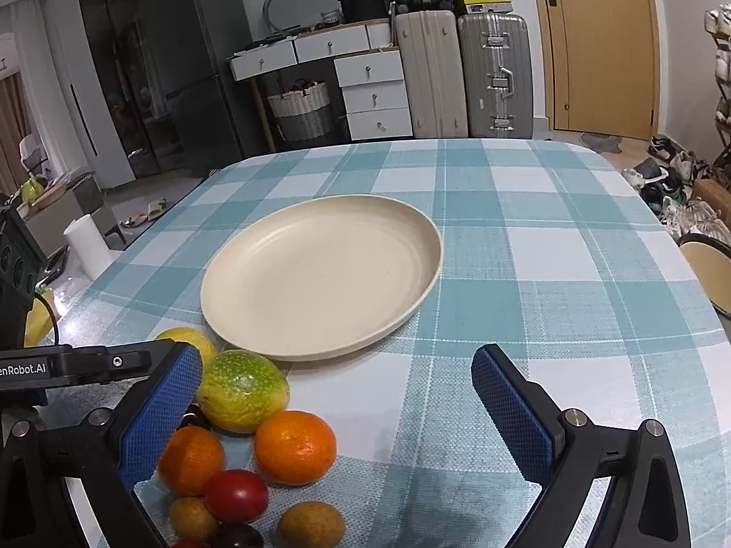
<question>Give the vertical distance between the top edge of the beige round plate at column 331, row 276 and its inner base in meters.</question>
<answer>0.02</answer>
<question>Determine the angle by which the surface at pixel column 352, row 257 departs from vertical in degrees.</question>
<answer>89</answer>
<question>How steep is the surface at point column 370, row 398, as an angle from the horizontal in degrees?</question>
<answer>0</answer>
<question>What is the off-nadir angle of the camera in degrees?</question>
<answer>51</answer>
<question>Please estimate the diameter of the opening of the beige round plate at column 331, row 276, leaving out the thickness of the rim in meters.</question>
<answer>0.19</answer>
